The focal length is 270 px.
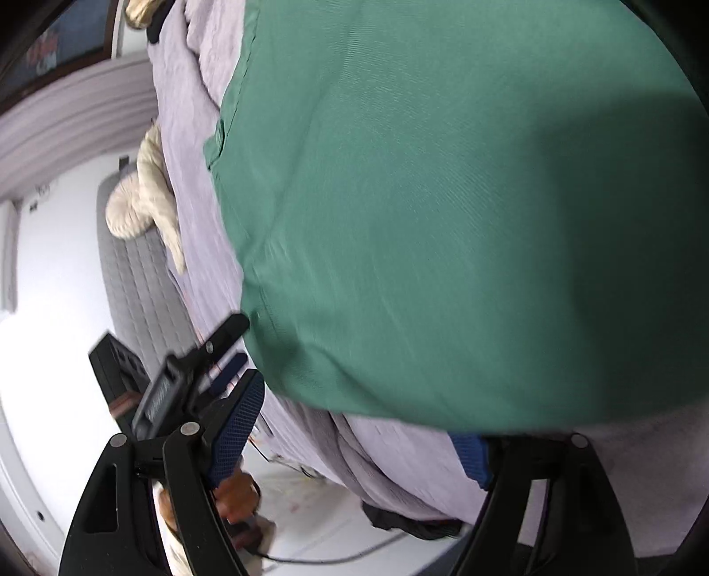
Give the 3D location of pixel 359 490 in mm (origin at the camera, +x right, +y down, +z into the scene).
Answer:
(13, 187, 216)

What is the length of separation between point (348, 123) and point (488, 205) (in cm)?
6.1

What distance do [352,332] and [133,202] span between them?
4.720 ft

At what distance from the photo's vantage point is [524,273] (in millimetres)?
61

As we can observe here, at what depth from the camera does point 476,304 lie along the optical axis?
0.242 ft

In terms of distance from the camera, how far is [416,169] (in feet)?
0.250

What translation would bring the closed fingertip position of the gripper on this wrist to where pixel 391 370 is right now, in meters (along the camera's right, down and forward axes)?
(0.018, -0.006, -0.017)

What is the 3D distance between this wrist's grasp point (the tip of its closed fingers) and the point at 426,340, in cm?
5.0

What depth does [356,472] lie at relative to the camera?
0.205 m

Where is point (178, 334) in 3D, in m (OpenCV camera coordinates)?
(-0.771, 0.165, 1.072)

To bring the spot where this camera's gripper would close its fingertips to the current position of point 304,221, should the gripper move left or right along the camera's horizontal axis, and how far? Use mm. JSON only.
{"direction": "left", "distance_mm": 21}

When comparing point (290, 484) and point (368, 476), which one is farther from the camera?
point (290, 484)

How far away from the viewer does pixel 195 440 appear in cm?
7.1

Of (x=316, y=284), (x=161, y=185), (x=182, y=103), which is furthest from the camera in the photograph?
(x=161, y=185)

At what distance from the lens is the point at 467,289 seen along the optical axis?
7.5cm

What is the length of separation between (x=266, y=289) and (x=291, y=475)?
1481 millimetres

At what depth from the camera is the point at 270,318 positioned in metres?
0.186

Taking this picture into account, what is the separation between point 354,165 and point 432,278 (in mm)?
51

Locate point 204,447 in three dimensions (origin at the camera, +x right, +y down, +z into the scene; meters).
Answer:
(-0.046, 0.049, 0.070)

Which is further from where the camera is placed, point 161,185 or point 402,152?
point 161,185

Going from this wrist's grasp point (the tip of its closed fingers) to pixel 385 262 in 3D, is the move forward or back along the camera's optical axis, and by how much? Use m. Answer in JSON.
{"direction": "back", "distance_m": 0.031}

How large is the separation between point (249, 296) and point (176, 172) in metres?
0.368

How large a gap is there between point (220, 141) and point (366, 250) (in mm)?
193

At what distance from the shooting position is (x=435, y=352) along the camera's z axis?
0.301 ft

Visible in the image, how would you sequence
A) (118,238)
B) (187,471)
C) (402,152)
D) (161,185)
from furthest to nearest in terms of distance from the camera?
(118,238)
(161,185)
(402,152)
(187,471)

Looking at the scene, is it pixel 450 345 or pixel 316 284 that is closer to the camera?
pixel 450 345

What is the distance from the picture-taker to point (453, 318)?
0.268 feet
